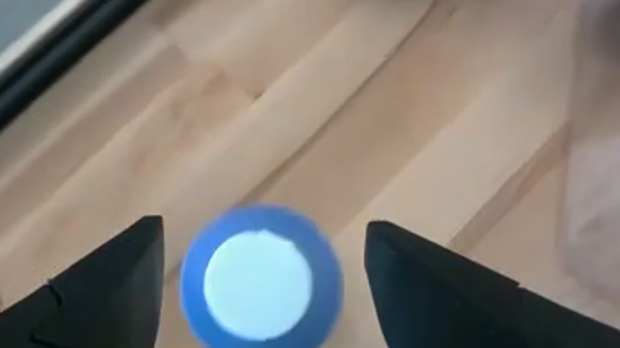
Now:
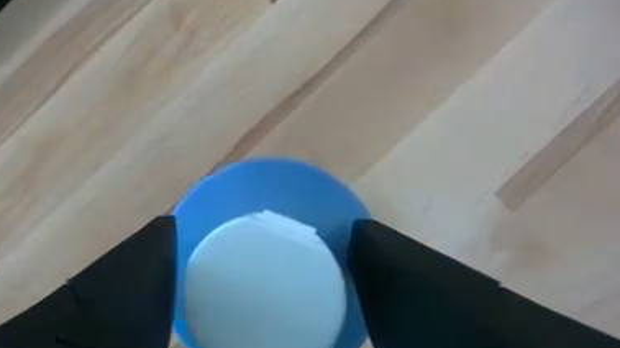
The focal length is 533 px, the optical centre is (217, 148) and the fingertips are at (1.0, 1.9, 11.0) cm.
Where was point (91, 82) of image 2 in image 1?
[104, 165]
